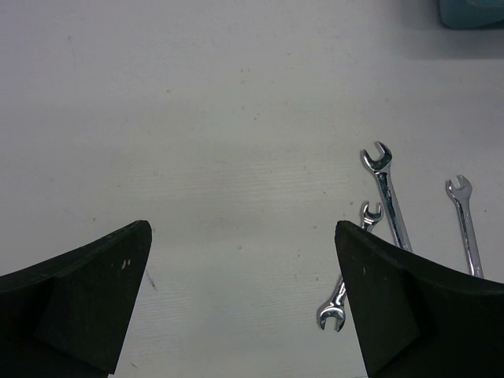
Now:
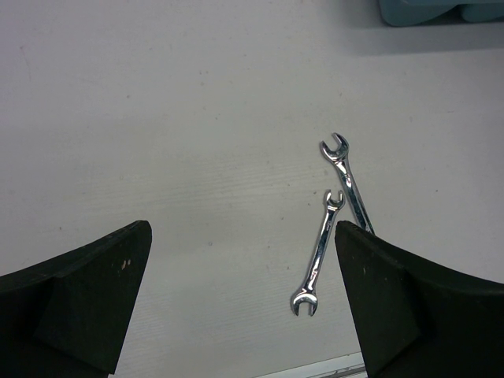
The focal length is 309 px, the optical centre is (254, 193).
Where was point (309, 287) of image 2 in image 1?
[337, 302]
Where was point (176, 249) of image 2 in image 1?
[204, 249]
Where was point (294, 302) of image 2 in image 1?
[321, 314]
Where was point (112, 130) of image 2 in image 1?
[150, 124]
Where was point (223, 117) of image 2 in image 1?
[262, 118]
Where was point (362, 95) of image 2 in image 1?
[411, 102]
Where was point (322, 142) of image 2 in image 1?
[363, 151]
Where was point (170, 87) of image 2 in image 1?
[210, 84]
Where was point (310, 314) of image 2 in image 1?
[337, 329]
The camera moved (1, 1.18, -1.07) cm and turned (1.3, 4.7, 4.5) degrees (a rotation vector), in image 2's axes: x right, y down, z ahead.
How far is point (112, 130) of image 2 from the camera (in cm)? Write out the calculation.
Match in image 1: (150, 124)
Lens distortion: small
Corrected for the turn = (150, 124) rotated by (-1.3, -4.7, -4.5) degrees = (116, 139)
Disparity in y = 139 − 130 = 9 px, too small to triangulate
Depth ≈ 33.4 cm
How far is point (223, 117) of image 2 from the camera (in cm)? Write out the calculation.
Match in image 1: (262, 118)
Lens distortion: small
Corrected for the turn = (262, 118) rotated by (-1.3, -4.7, -4.5) degrees = (231, 126)
Disparity in y = 126 − 117 = 9 px, too small to triangulate
Depth ≈ 35.7 cm
